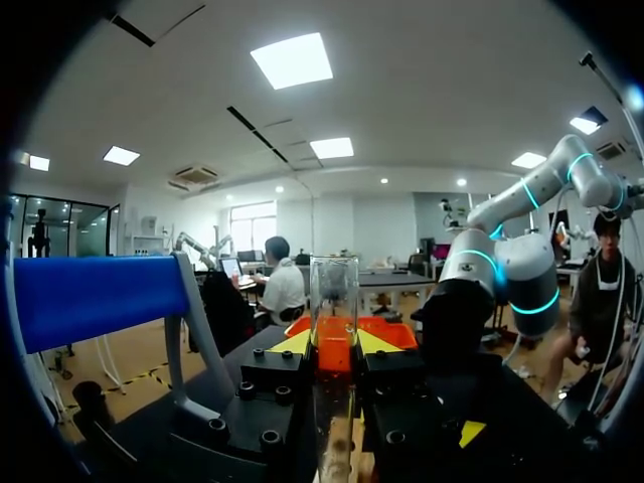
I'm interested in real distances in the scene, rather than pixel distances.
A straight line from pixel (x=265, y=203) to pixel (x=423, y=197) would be 4.25 metres long.
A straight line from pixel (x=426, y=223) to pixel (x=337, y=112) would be 3.84 metres long.
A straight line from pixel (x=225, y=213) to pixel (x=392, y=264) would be 4.90 metres long.
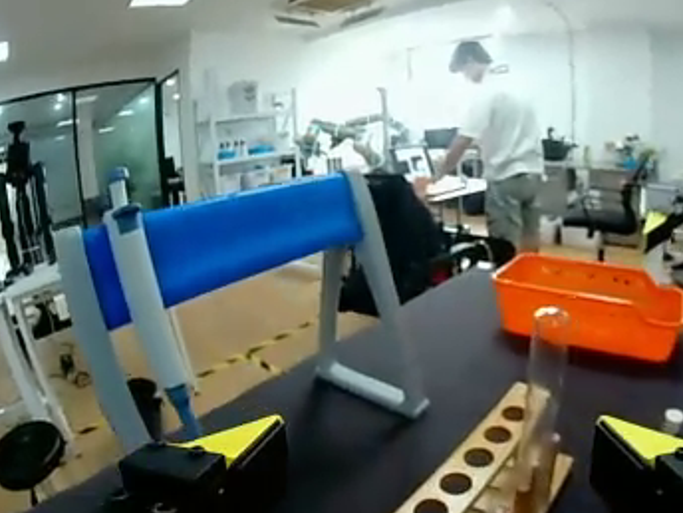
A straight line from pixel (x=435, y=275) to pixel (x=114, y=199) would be 1.29 metres long.
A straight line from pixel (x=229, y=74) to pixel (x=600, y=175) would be 4.26 metres long.
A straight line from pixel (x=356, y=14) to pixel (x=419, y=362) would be 4.87 metres long.
